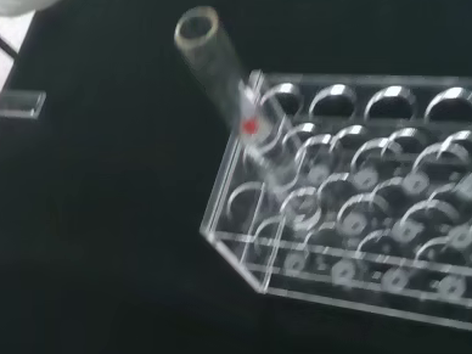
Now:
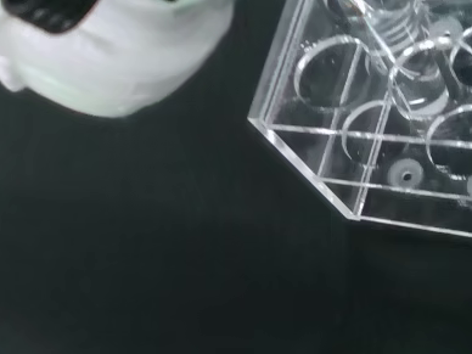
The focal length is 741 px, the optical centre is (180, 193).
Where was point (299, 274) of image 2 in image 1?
[226, 328]
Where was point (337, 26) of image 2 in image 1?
[251, 175]
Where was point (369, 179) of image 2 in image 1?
[272, 265]
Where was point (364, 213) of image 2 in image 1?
[269, 288]
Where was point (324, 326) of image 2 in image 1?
out of view
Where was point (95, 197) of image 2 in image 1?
[79, 274]
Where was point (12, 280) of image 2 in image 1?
[14, 335]
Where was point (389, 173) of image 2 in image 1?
[285, 261]
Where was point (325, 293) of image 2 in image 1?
[243, 341]
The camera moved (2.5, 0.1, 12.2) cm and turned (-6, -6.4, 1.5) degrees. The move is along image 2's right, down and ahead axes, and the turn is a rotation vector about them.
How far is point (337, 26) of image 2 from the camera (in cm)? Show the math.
Same point in image 1: (251, 175)
Lens distortion: small
Corrected for the turn = (251, 175) rotated by (6, 6.4, -1.5) degrees = (335, 93)
Parallax in y = 93 - 26 = 67 px
Pixels from centre = 93 - 193 = -100 px
Depth = (focal length · move down - pixels from centre · move ahead) / parallax = (741 · 0.1 - (-100) · 12.2) / 67 = (74.1 - (-1220)) / 67 = 1294.1 / 67 = 19.3 cm
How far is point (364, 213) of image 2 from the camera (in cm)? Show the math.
Same point in image 1: (269, 288)
Lens distortion: small
Corrected for the turn = (269, 288) rotated by (6, 6.4, -1.5) degrees = (355, 207)
Parallax in x = 355 - 364 = -9 px, too small to triangulate
Depth ≈ 24.0 cm
